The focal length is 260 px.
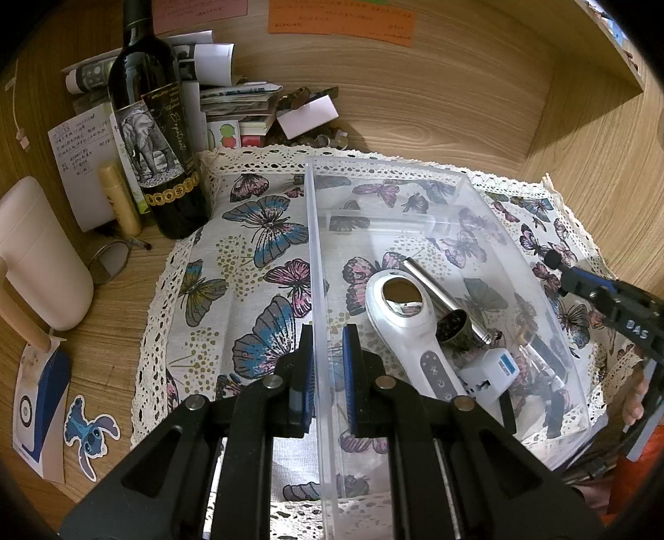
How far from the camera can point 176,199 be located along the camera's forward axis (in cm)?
21.2

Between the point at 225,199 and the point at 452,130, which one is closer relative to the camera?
the point at 225,199

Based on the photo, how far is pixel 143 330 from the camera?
0.174 meters

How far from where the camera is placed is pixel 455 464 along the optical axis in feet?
0.160

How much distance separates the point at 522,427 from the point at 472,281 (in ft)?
0.496

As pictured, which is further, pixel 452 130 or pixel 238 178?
pixel 452 130

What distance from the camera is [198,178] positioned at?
0.748 feet

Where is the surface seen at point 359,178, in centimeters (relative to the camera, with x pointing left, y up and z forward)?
(-2.5, 8.3, 22.4)

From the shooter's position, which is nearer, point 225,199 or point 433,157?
point 225,199

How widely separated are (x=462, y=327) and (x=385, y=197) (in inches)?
5.59

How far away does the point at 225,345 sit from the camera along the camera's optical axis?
0.167 metres

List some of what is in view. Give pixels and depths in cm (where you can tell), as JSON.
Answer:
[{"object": "white plug adapter", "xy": [490, 374], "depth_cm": 12.9}, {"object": "wine bottle", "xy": [158, 137], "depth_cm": 16.1}, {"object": "clear plastic bin", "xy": [512, 266]}, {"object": "metal tube", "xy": [440, 291], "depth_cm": 19.5}]

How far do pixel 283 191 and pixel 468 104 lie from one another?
0.352 meters

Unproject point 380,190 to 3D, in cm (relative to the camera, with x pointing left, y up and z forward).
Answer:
(-4.7, 7.5, 23.7)

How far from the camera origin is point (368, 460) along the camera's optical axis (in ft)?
0.409

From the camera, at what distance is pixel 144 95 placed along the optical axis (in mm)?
128

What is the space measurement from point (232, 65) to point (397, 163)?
0.200 m

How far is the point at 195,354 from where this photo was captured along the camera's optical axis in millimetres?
159
